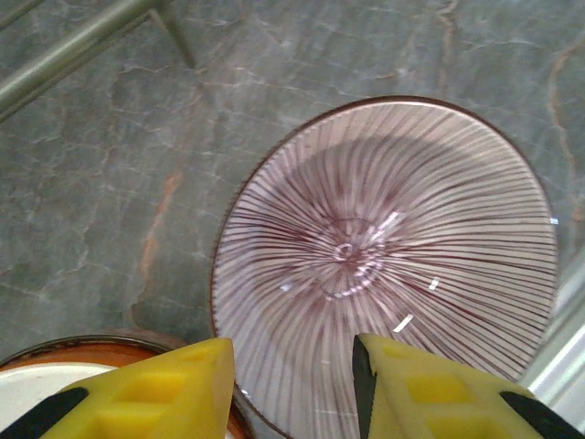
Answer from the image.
the point at (x=154, y=229) depth estimate ... 177 mm
the point at (x=246, y=76) z distance from camera ... 173 mm
far object the point at (x=510, y=177) vs the mauve bowl seen at (x=384, y=265) ... the mauve bowl seen at (x=384, y=265)
true distance the mauve bowl seen at (x=384, y=265) to the point at (x=76, y=132) ... 155 mm
the point at (x=505, y=249)–the point at (x=224, y=397) distance ... 110 mm
closer one (the point at (x=505, y=249), the point at (x=224, y=397)) ... the point at (x=224, y=397)
range to the point at (x=76, y=132) ... 169 mm
